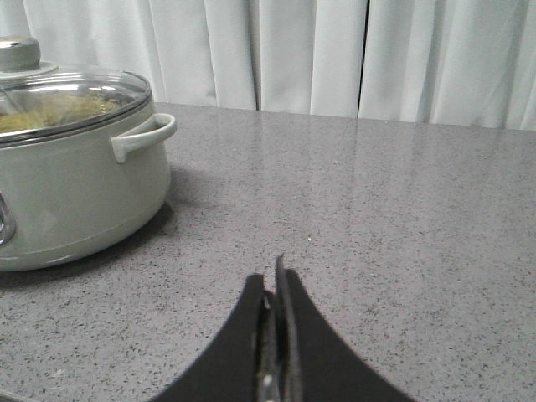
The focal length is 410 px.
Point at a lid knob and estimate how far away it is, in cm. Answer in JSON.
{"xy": [19, 50], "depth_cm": 44.5}
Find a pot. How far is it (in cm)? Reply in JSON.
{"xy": [85, 167], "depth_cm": 35.4}
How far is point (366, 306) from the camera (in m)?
0.347
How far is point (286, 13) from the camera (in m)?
0.719
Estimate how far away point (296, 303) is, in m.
0.093
